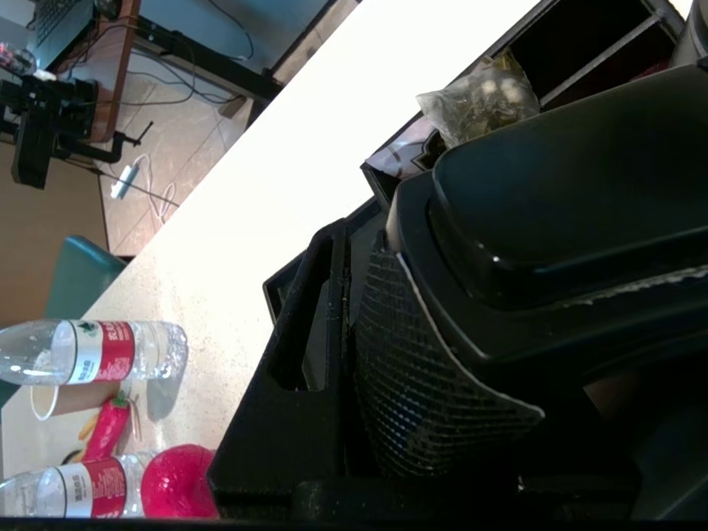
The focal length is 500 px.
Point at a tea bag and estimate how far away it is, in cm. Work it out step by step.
Location: (480, 102)
Edges: (432, 125), (528, 81)
Apparent size = sqrt((528 - 432)**2 + (125 - 81)**2) = 106 px
Physical size ~ 4.9 cm
Depth = focal length * physical size / apparent size = 500 * 4.9 / 106 = 23.1 cm
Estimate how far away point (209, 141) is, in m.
2.182
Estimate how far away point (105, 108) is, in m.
0.954
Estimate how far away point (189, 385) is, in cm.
55.7
